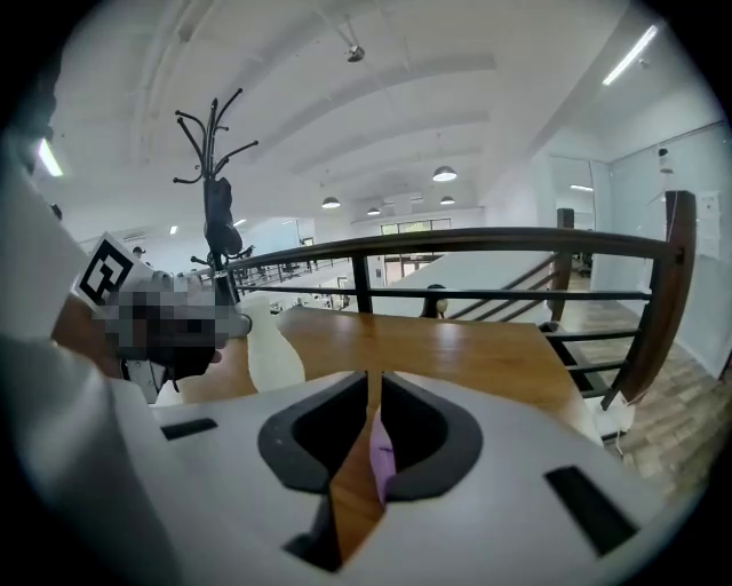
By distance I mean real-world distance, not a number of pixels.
- measured distance the spot at (517, 338) to the spot at (508, 244): 11.8 in.
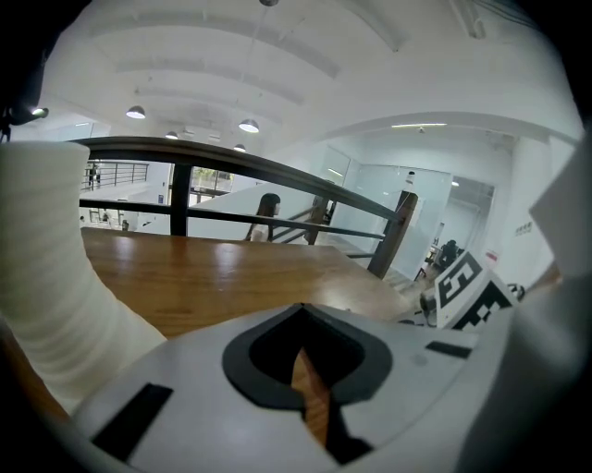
- measured distance the spot at (348, 176) to the spot at (246, 300): 165.7 in.
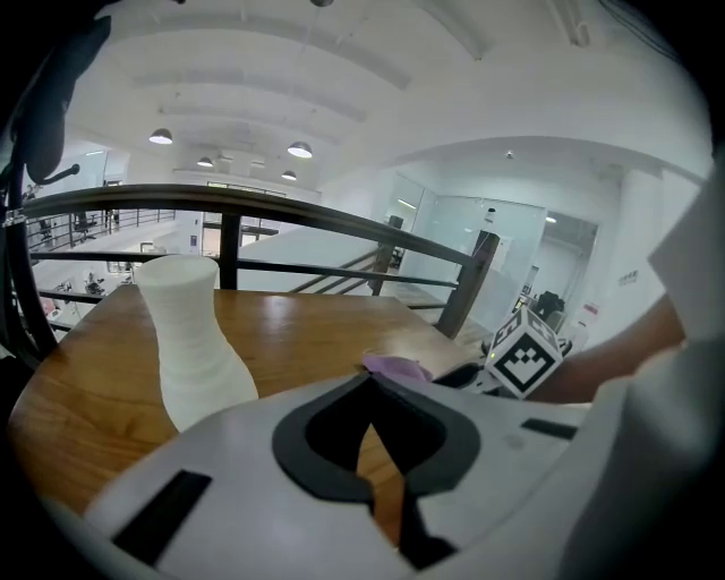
- measured distance the spot at (500, 278) to the spot at (508, 212): 48.8 in.
